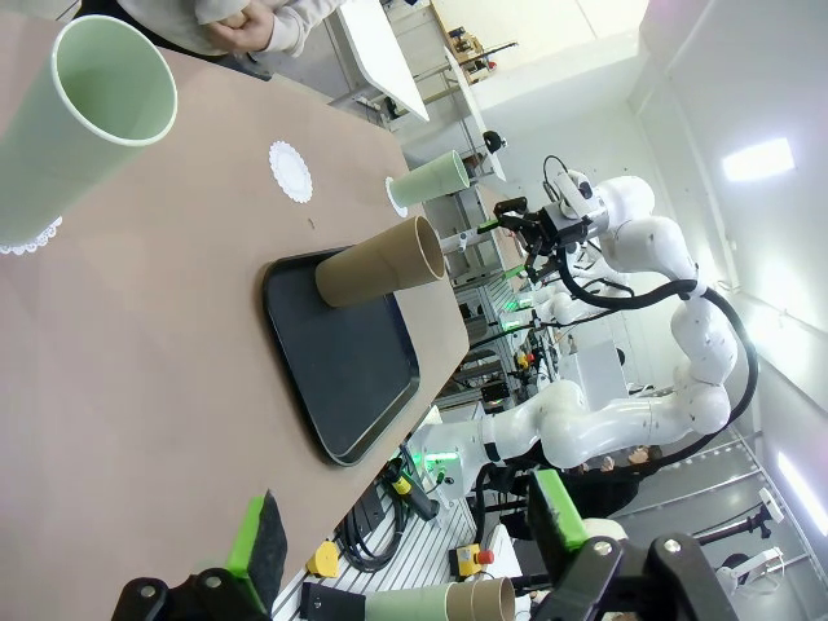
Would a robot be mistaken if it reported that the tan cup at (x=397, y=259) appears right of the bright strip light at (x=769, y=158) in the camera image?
yes
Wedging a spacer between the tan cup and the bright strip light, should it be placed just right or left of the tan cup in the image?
right
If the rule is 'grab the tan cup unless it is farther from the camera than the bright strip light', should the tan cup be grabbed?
yes
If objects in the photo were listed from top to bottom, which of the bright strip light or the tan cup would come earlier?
the bright strip light
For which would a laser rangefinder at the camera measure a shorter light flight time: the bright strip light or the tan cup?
the tan cup
